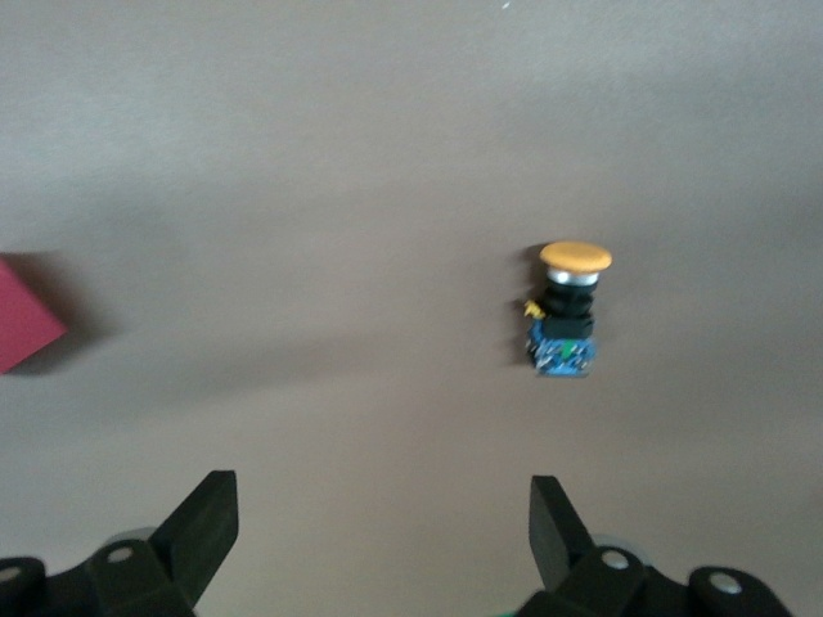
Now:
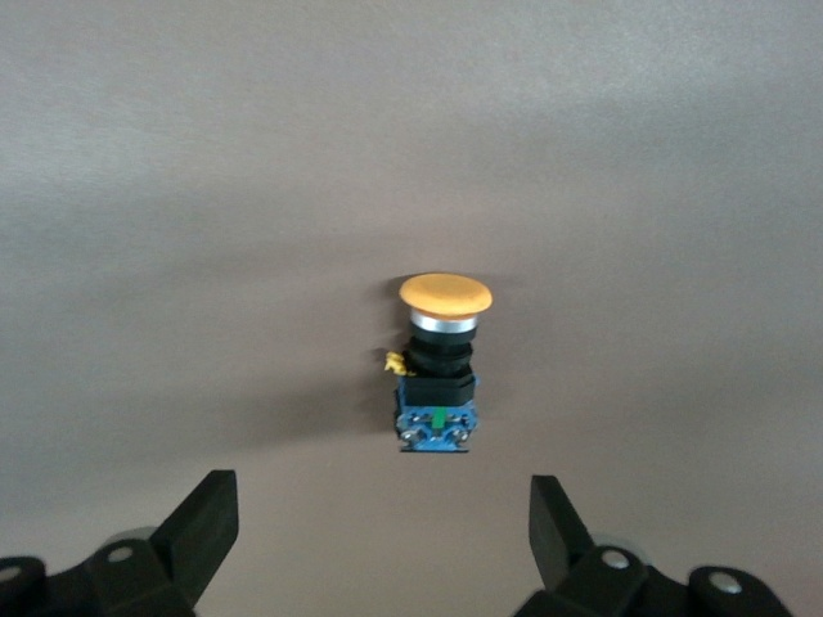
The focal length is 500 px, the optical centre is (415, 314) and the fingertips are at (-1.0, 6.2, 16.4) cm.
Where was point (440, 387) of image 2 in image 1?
[569, 326]
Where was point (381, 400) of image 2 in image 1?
[519, 338]
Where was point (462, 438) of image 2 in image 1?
[582, 366]
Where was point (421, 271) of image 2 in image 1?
[554, 239]
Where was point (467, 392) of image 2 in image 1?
[588, 330]
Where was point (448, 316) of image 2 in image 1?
[577, 272]
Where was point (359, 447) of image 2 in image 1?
[500, 375]
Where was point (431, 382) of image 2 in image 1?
[562, 322]
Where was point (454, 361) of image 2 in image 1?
[581, 306]
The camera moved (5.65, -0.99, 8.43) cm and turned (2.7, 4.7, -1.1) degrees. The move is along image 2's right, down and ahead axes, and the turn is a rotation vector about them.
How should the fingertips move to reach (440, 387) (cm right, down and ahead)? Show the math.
Match in image 1: (569, 326)
Lens distortion: small
Without the rotation = (569, 326) rotated by (-2.7, -4.7, 1.1) degrees = (525, 352)
Parallax in x = 525 - 440 = 85 px
Pixels from centre = 525 - 415 = 110 px
Depth = (focal length · move right - pixels from centre · move ahead) / parallax = (500 · 5.65 - 110 · 8.43) / 85 = (2825 - 927.3) / 85 = 1897.7 / 85 = 22.3 cm
Right of the camera = (x - centre x) · depth / focal length = (440 - 415) · 22.3 / 500 = 1.1 cm
Down from the camera = (y - centre y) · depth / focal length = (387 - 314) · 22.3 / 500 = 3.3 cm
From the fingertips = (right, down, depth) - fingertips = (1.1, 3.3, 22.3) - (-1.0, 6.2, 16.4) = (2.1, -2.9, 5.9) cm
Would the fingertips close on that exact spot? no
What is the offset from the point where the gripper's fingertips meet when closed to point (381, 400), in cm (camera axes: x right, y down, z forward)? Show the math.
Match in image 1: (519, 338)
Lens distortion: small
Without the rotation = (519, 338) rotated by (-2.7, -4.7, 1.1) degrees = (476, 363)
Parallax in x = 476 - 381 = 95 px
Pixels from centre = 476 - 415 = 61 px
Depth = (focal length · move right - pixels from centre · move ahead) / parallax = (500 · 5.65 - 61 · 8.43) / 95 = (2825 - 514.23) / 95 = 2310.77 / 95 = 24.3 cm
Right of the camera = (x - centre x) · depth / focal length = (381 - 415) · 24.3 / 500 = -1.7 cm
Down from the camera = (y - centre y) · depth / focal length = (400 - 314) · 24.3 / 500 = 4.2 cm
From the fingertips = (right, down, depth) - fingertips = (-1.7, 4.2, 24.3) - (-1.0, 6.2, 16.4) = (-0.7, -2.0, 7.9) cm
Would the fingertips close on that exact spot? no
